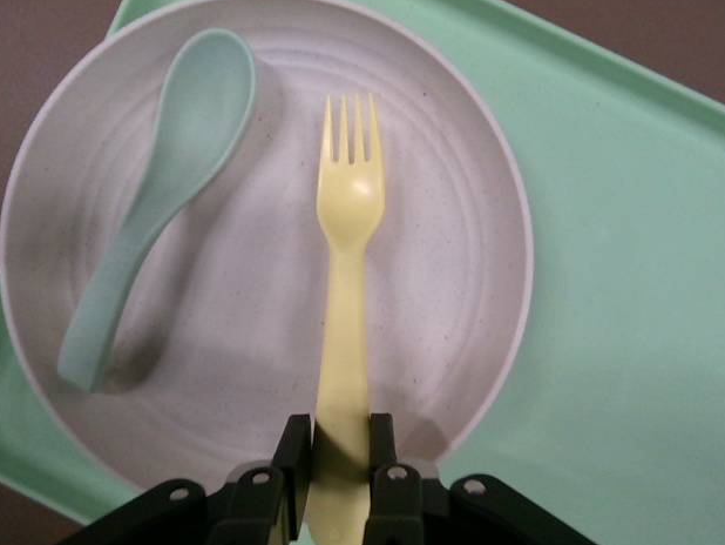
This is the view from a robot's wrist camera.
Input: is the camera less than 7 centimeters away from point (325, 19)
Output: No
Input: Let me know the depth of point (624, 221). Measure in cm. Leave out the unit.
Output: 18.7
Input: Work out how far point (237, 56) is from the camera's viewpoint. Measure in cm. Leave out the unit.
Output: 17.7
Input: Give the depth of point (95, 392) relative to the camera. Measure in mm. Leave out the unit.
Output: 183
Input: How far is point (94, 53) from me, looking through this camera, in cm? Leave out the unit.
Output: 16.7
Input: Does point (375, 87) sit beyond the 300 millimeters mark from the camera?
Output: No
